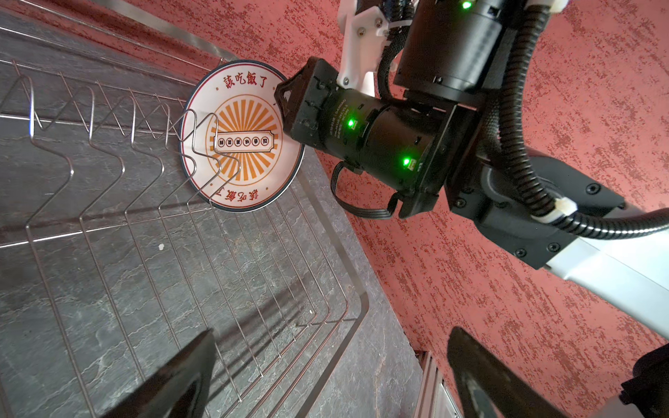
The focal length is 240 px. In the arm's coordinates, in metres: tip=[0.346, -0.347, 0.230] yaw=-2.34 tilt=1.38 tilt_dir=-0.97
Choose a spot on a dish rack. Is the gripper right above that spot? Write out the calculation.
Dish rack: at (131, 267)
Going straight down, the gripper lands at: (135, 417)
Error right in the picture ≈ -0.063 m
Error up in the picture ≈ 0.103 m
Picture right, in the arm's axes = (cos(yaw), sin(yaw)) = (cos(-2.34), sin(-2.34)) = (-0.696, -0.718)
Picture up, in the arm's axes = (-sin(yaw), cos(yaw)) = (0.718, -0.696)
Move = error right * picture right + error up * picture up = -0.063 * (-0.696, -0.718) + 0.103 * (0.718, -0.696) = (0.118, -0.026) m
Goal = tip + move = (0.346, -0.347) + (0.118, -0.026) = (0.464, -0.373) m
Distance to move = sqrt(0.118^2 + (-0.026)^2) = 0.121 m
Lined up (within 0.02 m)? 0.121 >= 0.02, so no
